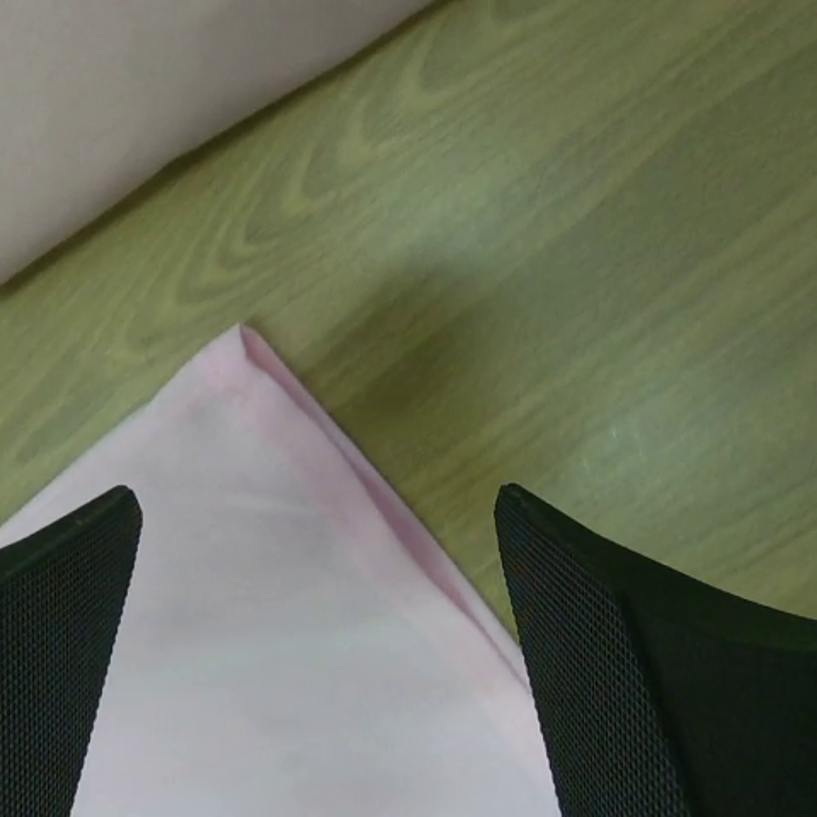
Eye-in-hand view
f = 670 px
From the end effector fingertips to the fabric at 310,664 it is 9.8 cm.
